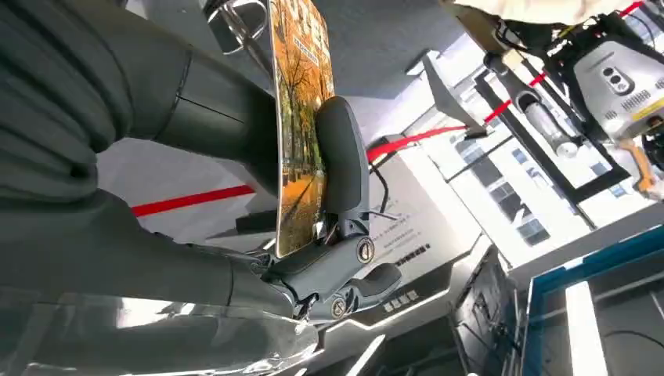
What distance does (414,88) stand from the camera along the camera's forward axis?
422.1 centimetres

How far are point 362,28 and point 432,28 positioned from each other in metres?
1.022

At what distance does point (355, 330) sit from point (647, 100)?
201.04 inches

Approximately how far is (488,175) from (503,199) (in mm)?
441

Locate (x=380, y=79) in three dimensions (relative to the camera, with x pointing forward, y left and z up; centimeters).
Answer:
(331.7, -47.3, 108.6)

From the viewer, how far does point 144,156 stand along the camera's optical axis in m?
2.038

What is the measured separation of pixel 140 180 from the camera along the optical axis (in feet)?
7.329

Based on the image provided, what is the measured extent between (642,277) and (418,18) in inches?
115.20

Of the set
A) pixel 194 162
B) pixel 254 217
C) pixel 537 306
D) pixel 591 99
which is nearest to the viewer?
pixel 254 217

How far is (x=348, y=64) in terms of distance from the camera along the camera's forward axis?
265.6cm

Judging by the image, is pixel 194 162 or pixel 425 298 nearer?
pixel 194 162

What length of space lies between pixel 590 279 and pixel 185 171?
3825 millimetres

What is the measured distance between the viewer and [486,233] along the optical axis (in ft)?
17.406

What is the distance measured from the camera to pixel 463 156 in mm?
5296

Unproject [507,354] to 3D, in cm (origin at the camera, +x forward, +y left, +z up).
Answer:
(265.3, -137.8, -129.9)

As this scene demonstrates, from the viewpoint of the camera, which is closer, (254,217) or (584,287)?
(254,217)

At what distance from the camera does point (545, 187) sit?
16.314ft

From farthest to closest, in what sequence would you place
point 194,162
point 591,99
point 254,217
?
point 194,162, point 591,99, point 254,217

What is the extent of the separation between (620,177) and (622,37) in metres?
4.163

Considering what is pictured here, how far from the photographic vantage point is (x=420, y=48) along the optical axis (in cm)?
323.7

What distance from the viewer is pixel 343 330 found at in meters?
5.613

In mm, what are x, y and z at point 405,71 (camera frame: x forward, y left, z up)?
(3509, -753, 1232)

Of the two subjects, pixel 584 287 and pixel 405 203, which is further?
pixel 405 203
